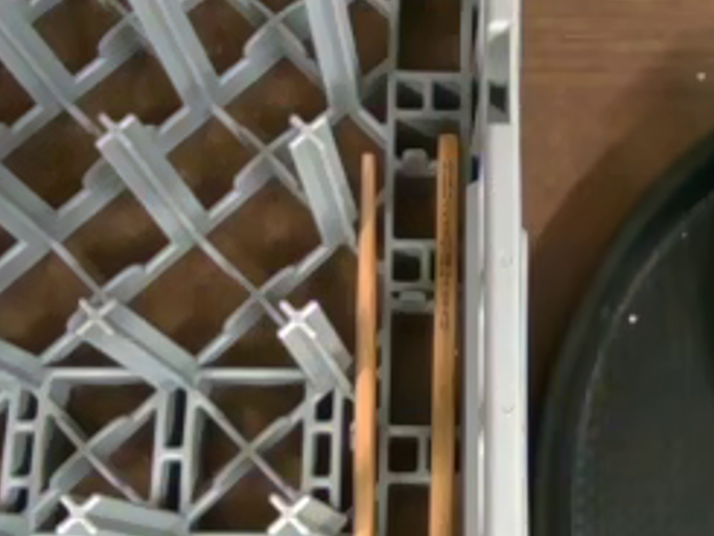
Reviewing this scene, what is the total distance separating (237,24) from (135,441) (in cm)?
16.6

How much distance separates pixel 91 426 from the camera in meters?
0.34

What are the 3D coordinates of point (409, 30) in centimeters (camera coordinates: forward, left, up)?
(38.1, -2.2, 9.2)

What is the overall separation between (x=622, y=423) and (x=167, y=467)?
0.16 m

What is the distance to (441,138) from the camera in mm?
348

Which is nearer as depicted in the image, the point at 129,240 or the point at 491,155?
the point at 491,155

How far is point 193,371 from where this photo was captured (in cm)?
33.1

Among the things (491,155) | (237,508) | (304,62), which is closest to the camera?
(491,155)

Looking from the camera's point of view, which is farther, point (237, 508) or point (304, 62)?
point (304, 62)

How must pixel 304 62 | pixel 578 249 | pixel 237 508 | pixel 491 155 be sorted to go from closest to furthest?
pixel 491 155
pixel 237 508
pixel 578 249
pixel 304 62

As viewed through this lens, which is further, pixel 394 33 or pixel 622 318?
pixel 394 33

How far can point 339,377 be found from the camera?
1.005 feet

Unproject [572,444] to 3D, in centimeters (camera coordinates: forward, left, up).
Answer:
(32.2, -7.6, -6.2)

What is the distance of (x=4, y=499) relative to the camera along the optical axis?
329 millimetres

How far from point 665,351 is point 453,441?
0.285 feet

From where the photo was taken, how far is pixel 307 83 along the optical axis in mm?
383

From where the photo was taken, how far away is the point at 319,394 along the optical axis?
0.33 m

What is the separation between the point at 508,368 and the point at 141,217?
0.18 meters

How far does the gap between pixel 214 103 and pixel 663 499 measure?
8.58 inches

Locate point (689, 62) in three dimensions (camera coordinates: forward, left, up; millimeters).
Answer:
(373, -134, 83)

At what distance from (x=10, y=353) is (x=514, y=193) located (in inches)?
6.85

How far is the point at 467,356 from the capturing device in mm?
285

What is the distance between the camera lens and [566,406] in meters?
0.32
